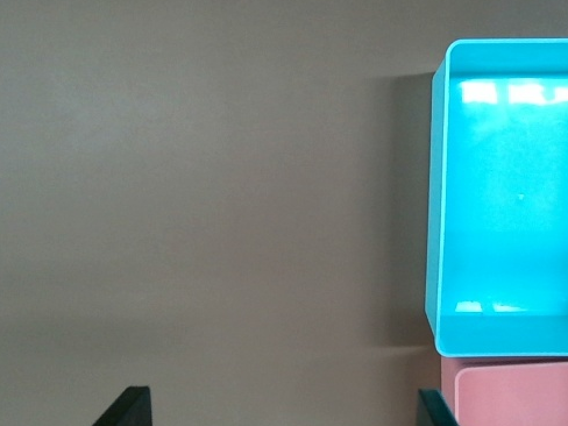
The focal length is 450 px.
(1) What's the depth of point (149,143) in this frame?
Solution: 55.4 cm
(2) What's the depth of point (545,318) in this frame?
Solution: 53.5 cm
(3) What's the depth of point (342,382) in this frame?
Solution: 56.9 cm
